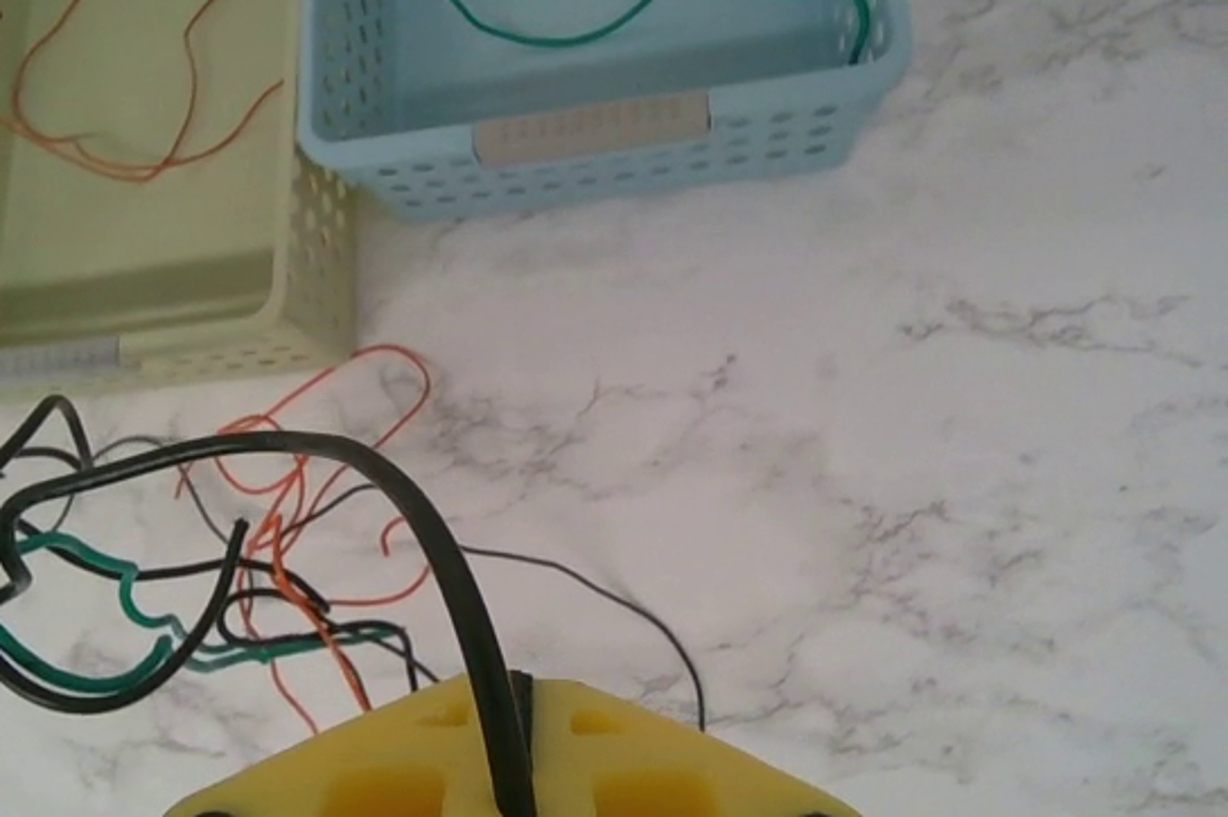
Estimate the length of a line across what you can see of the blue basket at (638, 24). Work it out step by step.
Physical span ~ 21.2 cm
Endpoints: (305, 24), (908, 24)
Span in pixels = 908 - 305 = 603 px
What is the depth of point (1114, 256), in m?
0.328
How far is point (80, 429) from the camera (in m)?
0.403
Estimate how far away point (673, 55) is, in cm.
38.6
